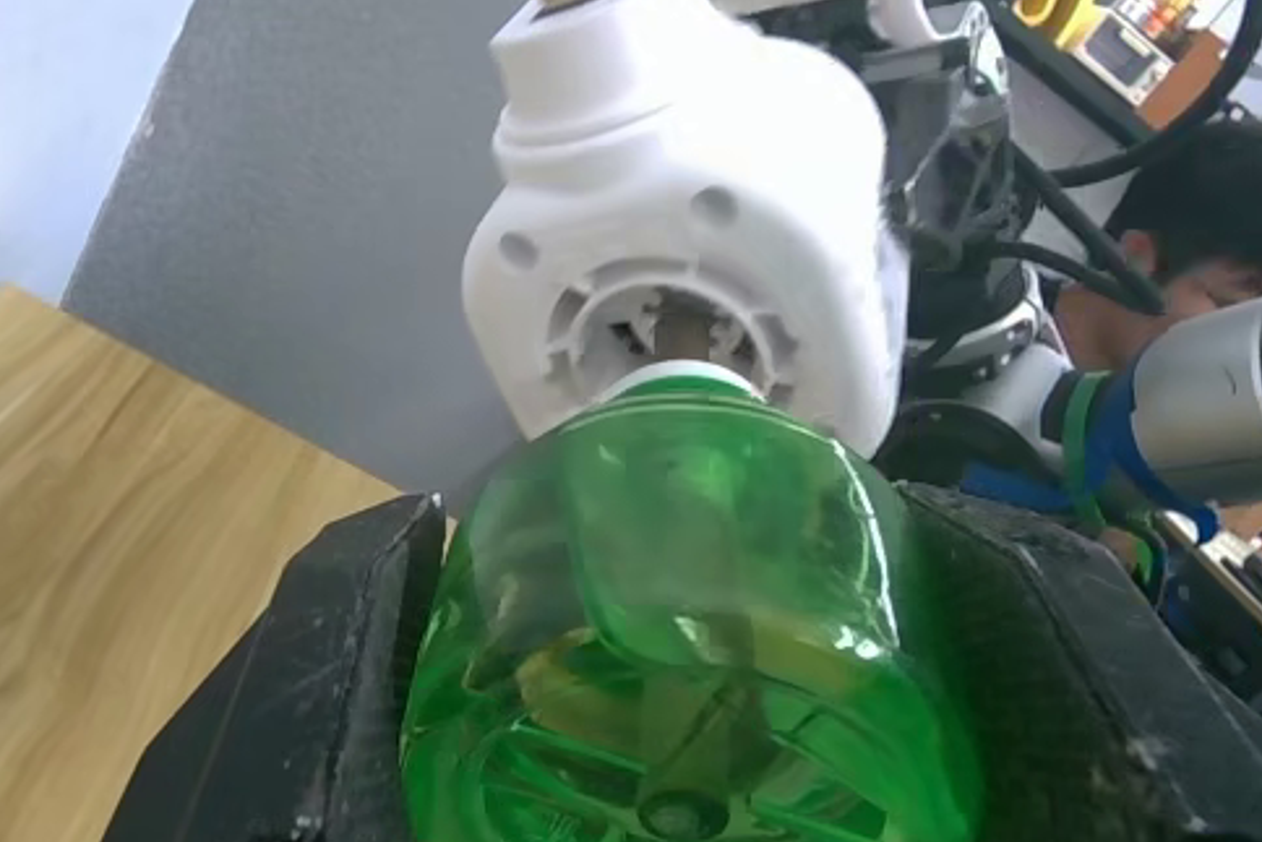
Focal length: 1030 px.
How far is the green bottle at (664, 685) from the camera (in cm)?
7.7
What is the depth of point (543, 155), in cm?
12.1
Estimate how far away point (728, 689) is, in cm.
7.1
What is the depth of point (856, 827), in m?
0.077
